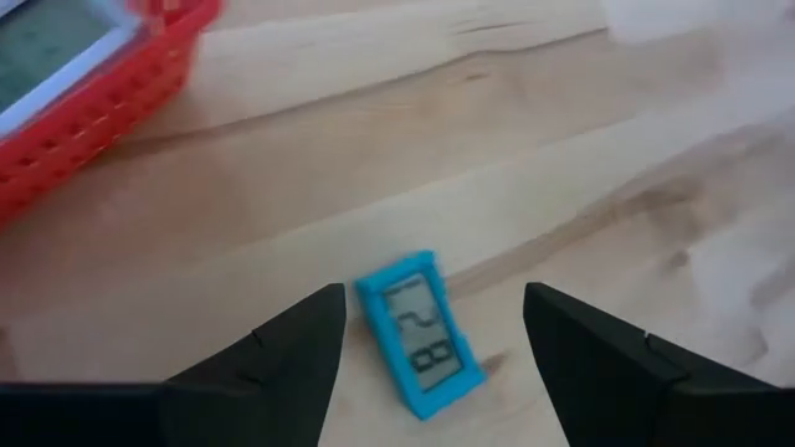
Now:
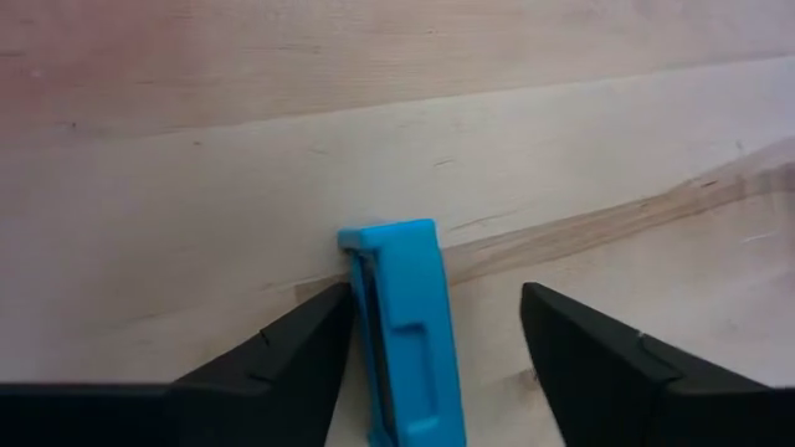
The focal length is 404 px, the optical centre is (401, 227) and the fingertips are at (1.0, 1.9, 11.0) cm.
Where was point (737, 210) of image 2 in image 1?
[614, 230]
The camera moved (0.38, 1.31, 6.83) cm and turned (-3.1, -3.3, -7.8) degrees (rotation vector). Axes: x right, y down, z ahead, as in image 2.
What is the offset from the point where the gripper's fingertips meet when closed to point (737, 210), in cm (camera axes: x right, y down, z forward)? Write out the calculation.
Same point in image 1: (614, 230)
Lens distortion: small
Corrected for the turn = (614, 230) rotated by (3.1, 3.3, 7.8) degrees = (643, 239)
Disparity in x = 643 - 737 = -94 px
Pixels from centre = 643 - 401 = 242 px
Depth = (focal length * move right - pixels from centre * move ahead) / disparity = (404 * 0.38 - 242 * 6.83) / (-94) = (153.52 - 1652.86) / (-94) = -1499.34 / (-94) = 16.0 cm
Right of the camera ≈ 13.5 cm
Down from the camera ≈ -0.7 cm
Offset = (right, down, depth) - fingertips = (13.5, -0.7, 16.0) - (1.0, 1.9, 11.0) = (12.5, -2.6, 5.0) cm
Between the fingers? no
